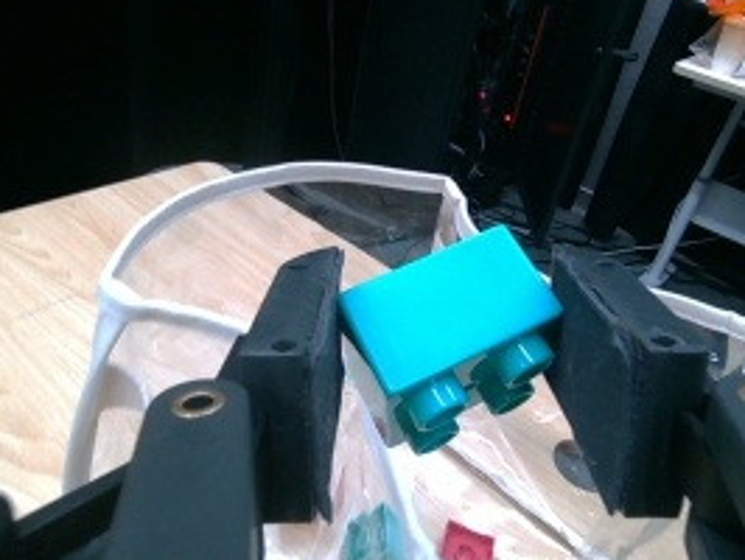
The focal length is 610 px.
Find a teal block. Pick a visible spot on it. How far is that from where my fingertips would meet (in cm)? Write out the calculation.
Where the fingertips would meet: pixel (445, 287), depth: about 11.2 cm
Teal block: pixel (443, 320), depth: about 9.4 cm
Ahead = object depth - fingertip depth = 9.4 - 11.2 = -1.8 cm
Right of the fingertips: about -0.2 cm
Down from the fingertips: about 0.4 cm
Total distance = sqrt(ahead^2 + right^2 + down^2) = sqrt((-1.8)^2 + (-0.2)^2 + 0.4^2) = 1.9 cm
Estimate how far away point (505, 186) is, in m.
2.123
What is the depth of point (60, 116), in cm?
134.4
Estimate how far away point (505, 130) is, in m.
2.067
